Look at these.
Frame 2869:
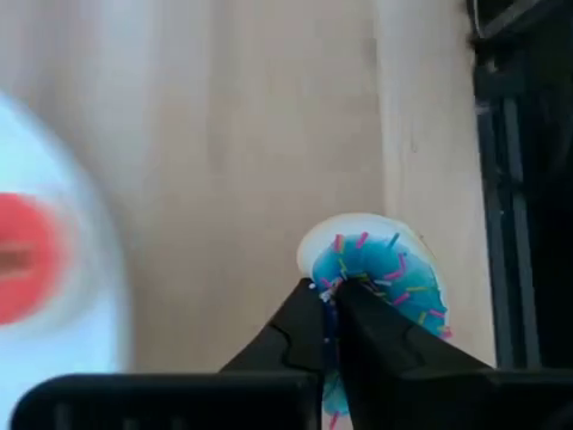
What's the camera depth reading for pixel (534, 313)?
168mm
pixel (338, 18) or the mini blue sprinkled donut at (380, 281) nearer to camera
The mini blue sprinkled donut at (380, 281)
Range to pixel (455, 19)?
180mm
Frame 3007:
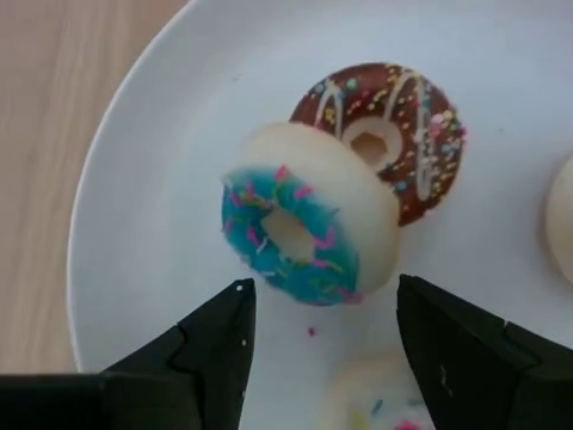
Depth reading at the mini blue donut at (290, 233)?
92mm
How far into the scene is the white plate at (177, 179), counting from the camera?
118mm
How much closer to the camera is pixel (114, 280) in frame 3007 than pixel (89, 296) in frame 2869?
33mm
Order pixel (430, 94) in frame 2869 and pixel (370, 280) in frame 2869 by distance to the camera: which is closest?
Pixel (370, 280) in frame 2869
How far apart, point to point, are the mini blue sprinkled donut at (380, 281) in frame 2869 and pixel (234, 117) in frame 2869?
95mm
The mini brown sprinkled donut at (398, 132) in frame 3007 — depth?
98mm
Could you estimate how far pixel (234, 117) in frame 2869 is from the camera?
162mm
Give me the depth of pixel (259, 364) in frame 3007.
113mm
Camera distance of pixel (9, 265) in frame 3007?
140mm
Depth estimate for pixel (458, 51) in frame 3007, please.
110mm
